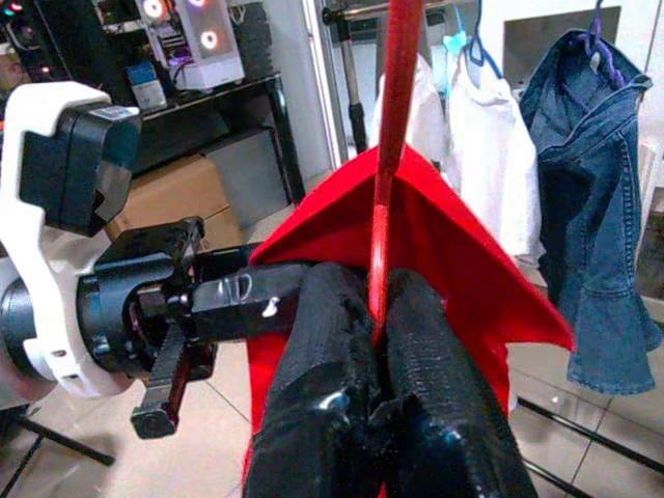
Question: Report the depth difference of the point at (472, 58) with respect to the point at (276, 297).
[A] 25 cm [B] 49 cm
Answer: [B] 49 cm

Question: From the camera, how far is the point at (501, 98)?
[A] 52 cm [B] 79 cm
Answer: [A] 52 cm

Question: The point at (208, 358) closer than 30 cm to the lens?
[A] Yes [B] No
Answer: [A] Yes

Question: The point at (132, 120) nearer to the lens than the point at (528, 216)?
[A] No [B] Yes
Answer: [B] Yes

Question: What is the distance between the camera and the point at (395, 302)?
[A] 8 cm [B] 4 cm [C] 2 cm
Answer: [A] 8 cm

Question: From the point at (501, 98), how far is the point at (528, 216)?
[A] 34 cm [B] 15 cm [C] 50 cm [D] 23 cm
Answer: [B] 15 cm

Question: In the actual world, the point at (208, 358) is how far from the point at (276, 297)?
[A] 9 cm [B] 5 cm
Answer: [B] 5 cm

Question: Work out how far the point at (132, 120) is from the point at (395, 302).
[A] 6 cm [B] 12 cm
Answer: [B] 12 cm

